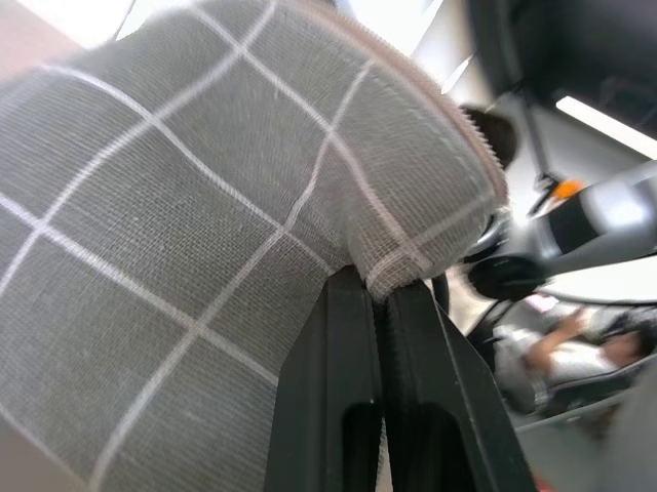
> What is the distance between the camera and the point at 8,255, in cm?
8.8cm.
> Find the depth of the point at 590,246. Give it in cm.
29.2cm.
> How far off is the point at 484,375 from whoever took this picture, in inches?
2.6in.
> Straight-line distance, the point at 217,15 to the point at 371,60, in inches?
2.1in.
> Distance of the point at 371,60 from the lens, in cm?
10.0cm.
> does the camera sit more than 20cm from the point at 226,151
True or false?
False.
